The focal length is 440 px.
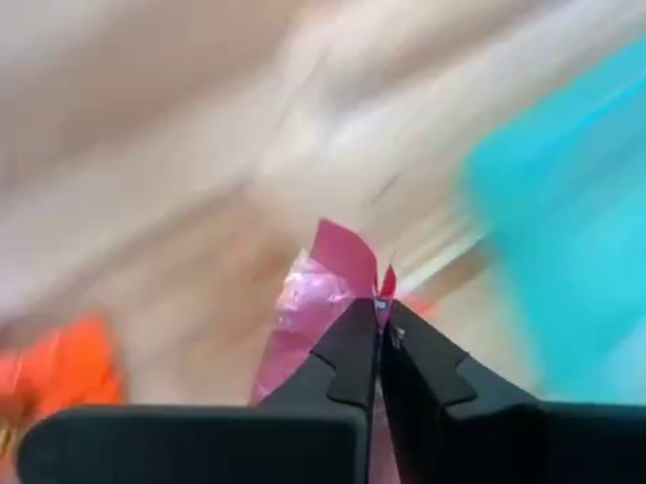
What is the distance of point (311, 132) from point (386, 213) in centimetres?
5.1

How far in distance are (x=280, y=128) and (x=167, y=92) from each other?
0.146 ft

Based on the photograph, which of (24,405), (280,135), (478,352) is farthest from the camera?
(478,352)

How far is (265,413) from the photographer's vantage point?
36mm

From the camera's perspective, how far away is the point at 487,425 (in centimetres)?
4.7

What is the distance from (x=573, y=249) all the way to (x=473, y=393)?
22.7cm

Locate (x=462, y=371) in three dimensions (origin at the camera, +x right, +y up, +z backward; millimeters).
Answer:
(22, -20, -68)

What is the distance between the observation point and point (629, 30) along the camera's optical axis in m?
0.24

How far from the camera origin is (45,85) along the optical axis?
0.15 meters

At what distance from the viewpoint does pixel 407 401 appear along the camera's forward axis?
2.98 inches

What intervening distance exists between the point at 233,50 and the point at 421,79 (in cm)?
8.5

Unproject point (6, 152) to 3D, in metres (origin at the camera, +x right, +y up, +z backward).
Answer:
(-0.107, 0.030, -0.151)

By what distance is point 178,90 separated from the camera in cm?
16.6

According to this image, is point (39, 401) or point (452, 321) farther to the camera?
point (452, 321)

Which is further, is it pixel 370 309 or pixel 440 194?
pixel 440 194

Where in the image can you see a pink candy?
[308, 323]

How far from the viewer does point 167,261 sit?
6.87 inches

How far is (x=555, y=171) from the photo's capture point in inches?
9.24
